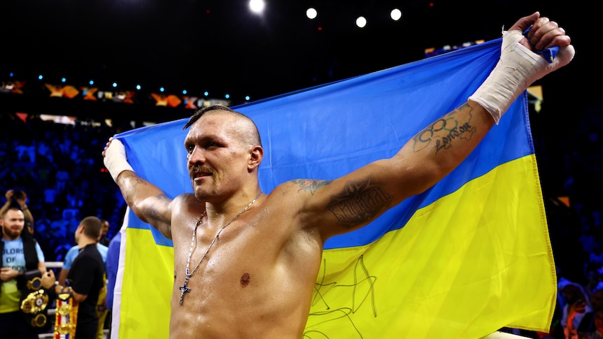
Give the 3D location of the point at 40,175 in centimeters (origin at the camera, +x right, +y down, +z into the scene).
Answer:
(-463, 10, 863)

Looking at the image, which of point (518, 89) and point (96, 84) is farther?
point (96, 84)

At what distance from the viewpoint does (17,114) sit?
332 inches

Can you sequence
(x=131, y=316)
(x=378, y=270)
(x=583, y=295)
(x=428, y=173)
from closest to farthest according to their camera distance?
(x=428, y=173) → (x=378, y=270) → (x=131, y=316) → (x=583, y=295)

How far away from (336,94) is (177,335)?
109cm

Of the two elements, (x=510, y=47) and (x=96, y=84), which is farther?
(x=96, y=84)

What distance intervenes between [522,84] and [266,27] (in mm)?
6443

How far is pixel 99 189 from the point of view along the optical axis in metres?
8.91

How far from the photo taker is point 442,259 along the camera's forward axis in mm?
1682

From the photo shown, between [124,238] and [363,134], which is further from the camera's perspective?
[124,238]

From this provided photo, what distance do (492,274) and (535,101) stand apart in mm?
5701

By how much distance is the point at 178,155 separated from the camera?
2395 mm

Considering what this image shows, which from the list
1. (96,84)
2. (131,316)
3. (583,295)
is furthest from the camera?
(96,84)

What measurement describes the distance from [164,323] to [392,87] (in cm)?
141

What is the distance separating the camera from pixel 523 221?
1593 millimetres

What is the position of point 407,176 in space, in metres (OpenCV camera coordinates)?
(0.31, 0.02, 1.42)

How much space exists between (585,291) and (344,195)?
172 inches

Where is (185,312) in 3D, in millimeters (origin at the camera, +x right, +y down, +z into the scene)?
(-375, 462, 1570)

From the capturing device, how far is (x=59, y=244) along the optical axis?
842 centimetres

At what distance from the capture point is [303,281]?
1528mm

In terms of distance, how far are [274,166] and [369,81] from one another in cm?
55

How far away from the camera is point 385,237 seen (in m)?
1.79

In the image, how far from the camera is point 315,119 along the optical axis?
80.0 inches
